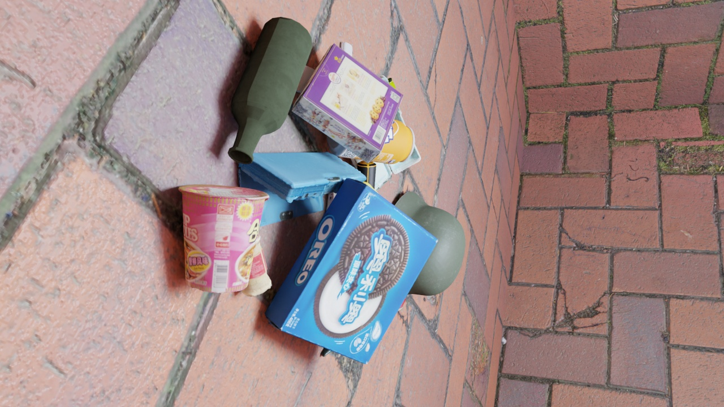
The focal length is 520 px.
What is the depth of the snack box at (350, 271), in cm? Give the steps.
Edges: (393, 204), (310, 342)
Physical size ≈ 24.6 cm
Apparent size = √((393 - 310)² + (342 - 204)²) = 161 px
Depth = focal length · physical size / apparent size = 520 · 24.6 / 161 = 79.5 cm
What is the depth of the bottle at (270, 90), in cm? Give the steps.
Edges: (296, 22), (235, 162)
Physical size ≈ 19.7 cm
Apparent size = √((296 - 235)² + (162 - 22)²) = 153 px
Depth = focal length · physical size / apparent size = 520 · 19.7 / 153 = 67.0 cm
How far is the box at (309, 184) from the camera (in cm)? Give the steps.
Edges: (238, 170), (365, 180)
Physical size ≈ 18.9 cm
Apparent size = √((365 - 238)² + (180 - 170)²) = 127 px
Depth = focal length · physical size / apparent size = 520 · 18.9 / 127 = 77.4 cm
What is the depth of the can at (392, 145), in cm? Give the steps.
Edges: (340, 157), (403, 123)
Physical size ≈ 12.4 cm
Apparent size = √((403 - 340)² + (157 - 123)²) = 72 px
Depth = focal length · physical size / apparent size = 520 · 12.4 / 72 = 89.6 cm
